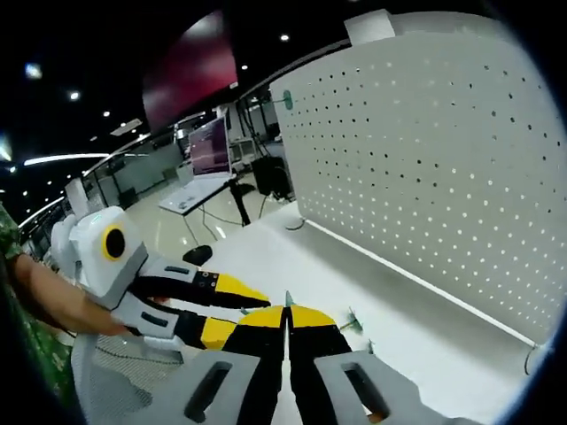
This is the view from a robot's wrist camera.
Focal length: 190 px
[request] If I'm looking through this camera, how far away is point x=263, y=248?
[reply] Maybe 0.455 metres.
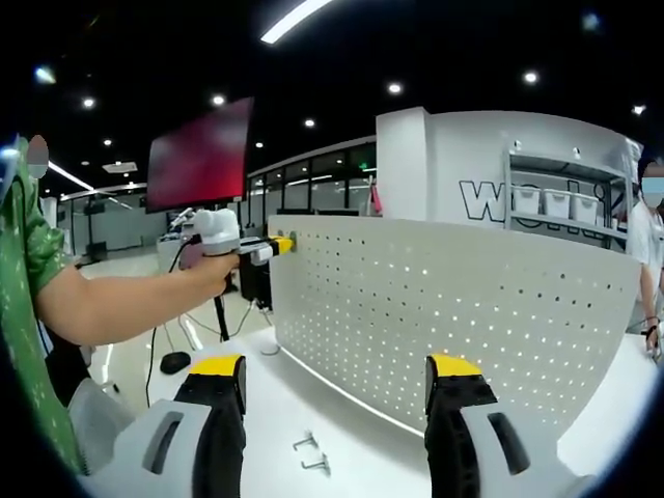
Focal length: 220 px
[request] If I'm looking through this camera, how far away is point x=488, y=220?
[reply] Maybe 2.082 metres.
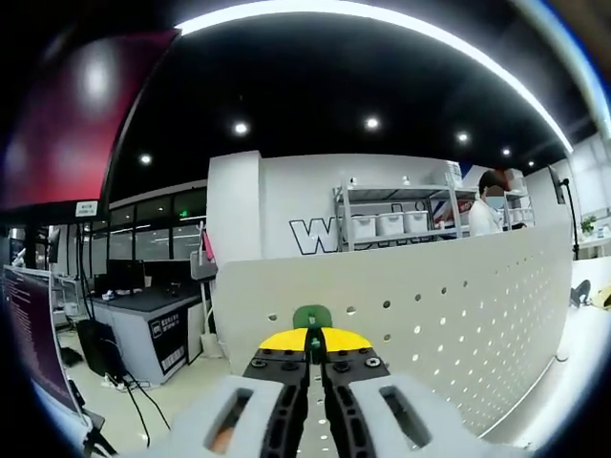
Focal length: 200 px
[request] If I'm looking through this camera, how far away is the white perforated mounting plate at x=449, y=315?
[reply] Maybe 0.124 metres.
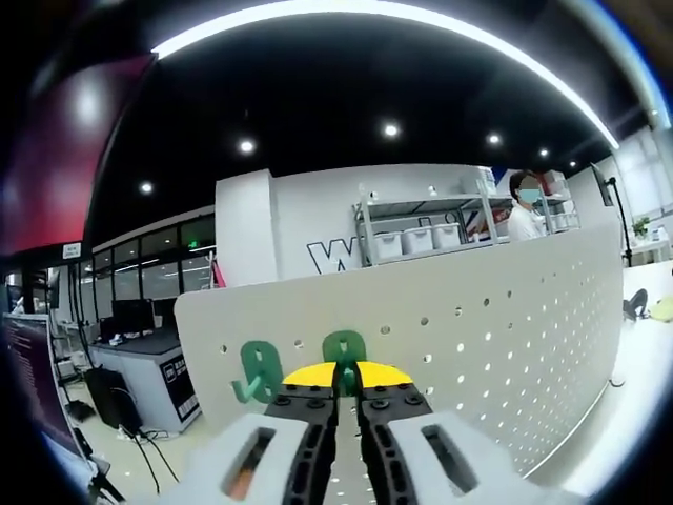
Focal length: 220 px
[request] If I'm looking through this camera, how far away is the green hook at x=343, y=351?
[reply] Maybe 0.122 metres.
